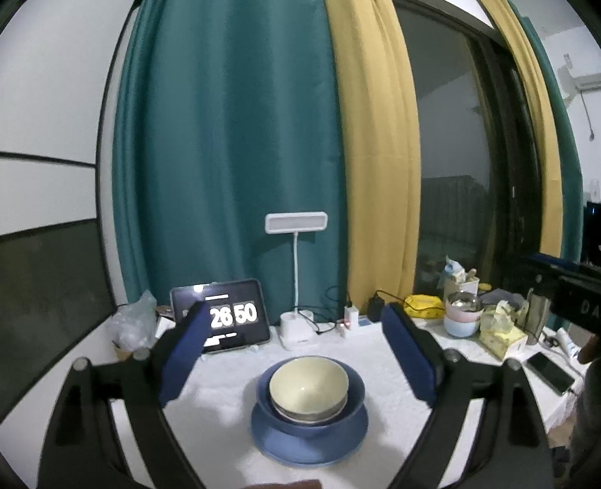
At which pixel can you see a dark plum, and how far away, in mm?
No dark plum visible
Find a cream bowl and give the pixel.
307,384
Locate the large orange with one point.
Not in this picture
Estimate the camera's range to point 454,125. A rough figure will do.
985 millimetres
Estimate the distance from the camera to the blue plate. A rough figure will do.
281 millimetres
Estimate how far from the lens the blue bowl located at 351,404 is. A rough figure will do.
298 millimetres
